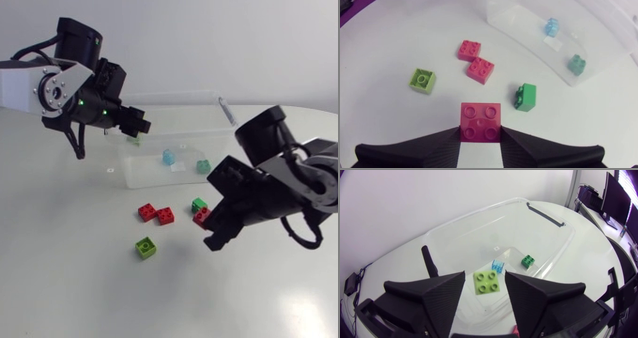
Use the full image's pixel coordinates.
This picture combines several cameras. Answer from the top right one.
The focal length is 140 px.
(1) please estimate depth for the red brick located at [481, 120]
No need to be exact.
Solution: Somewhere near 4 in.
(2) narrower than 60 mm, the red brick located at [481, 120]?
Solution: Yes.
